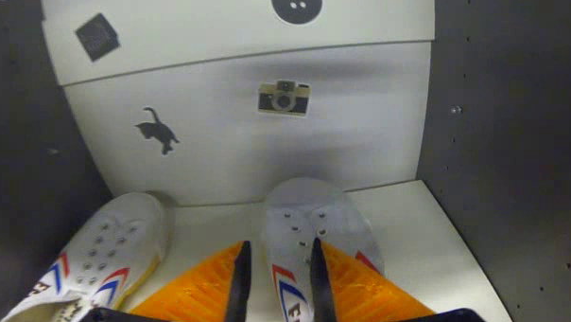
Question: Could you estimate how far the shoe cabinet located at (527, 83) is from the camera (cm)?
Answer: 14.2

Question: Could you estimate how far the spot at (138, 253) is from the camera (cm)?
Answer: 23.4

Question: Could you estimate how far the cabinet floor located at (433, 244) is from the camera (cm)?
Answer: 24.4

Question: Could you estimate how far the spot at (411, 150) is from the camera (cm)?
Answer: 33.1

